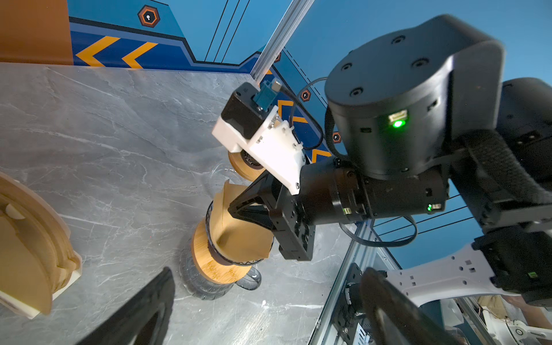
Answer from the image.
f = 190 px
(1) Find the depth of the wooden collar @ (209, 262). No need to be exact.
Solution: 10 in
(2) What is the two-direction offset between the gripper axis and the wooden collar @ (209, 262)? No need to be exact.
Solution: left: 3 in / down: 5 in
